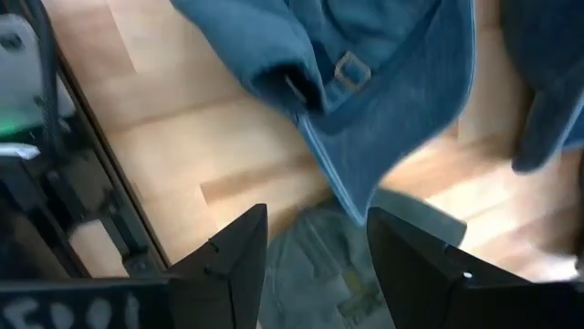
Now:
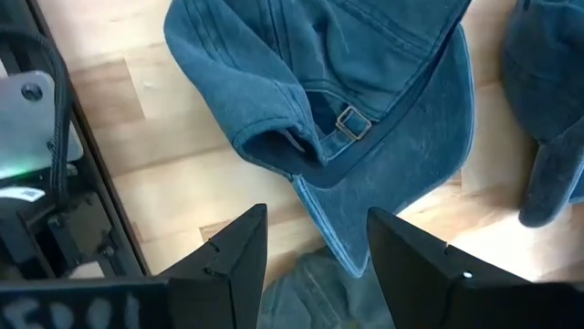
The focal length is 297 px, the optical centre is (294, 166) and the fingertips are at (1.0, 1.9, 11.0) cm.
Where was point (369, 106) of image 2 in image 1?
[368, 53]
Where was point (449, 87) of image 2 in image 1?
[449, 32]
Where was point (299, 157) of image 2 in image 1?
[302, 104]
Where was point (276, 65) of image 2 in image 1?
[278, 3]
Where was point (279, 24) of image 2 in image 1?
out of view
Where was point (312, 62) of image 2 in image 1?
[310, 5]
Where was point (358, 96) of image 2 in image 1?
[356, 43]
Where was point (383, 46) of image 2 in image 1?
out of view
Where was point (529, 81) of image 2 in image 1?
[531, 23]
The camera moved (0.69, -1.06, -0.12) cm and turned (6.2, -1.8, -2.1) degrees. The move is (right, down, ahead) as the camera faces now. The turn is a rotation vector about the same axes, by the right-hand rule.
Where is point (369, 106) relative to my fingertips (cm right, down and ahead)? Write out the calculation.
Match in image 1: (368, 53)
Lens distortion: small
With the camera's turn undone = (368, 53) rotated by (-6.2, 1.8, 2.1) degrees = (379, 91)
Parallax in y = 91 - 106 = -15 px
Pixels from centre = 91 - 166 = -75 px
Depth = (focal length * move down - pixels from centre * move ahead) / parallax = (297 * (-1.06) - (-75) * (-0.12)) / (-15) = (-314.82 - 9) / (-15) = -323.82 / (-15) = 21.6 cm
Right of the camera = (x - centre x) * depth / focal length = (369 - 294) * 21.6 / 297 = 5.5 cm
Down from the camera = (y - centre y) * depth / focal length = (106 - 166) * 21.6 / 297 = -4.4 cm
From the fingertips = (right, down, depth) - fingertips = (5.5, -4.4, 21.6) - (1.0, 1.9, 11.0) = (4.5, -6.3, 10.6) cm
Between the fingers? no
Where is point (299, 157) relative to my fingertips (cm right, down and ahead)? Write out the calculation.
Match in image 1: (302, 104)
Lens distortion: small
With the camera's turn undone = (302, 104) rotated by (-6.2, 1.8, 2.1) degrees = (313, 137)
Parallax in y = 137 - 157 = -20 px
Pixels from centre = 137 - 166 = -29 px
Depth = (focal length * move down - pixels from centre * move ahead) / parallax = (297 * (-1.06) - (-29) * (-0.12)) / (-20) = (-314.82 - 3.48) / (-20) = -318.3 / (-20) = 15.9 cm
Right of the camera = (x - centre x) * depth / focal length = (299 - 294) * 15.9 / 297 = 0.3 cm
Down from the camera = (y - centre y) * depth / focal length = (157 - 166) * 15.9 / 297 = -0.5 cm
From the fingertips = (right, down, depth) - fingertips = (0.3, -0.5, 15.9) - (1.0, 1.9, 11.0) = (-0.7, -2.4, 4.9) cm
Between the fingers? no
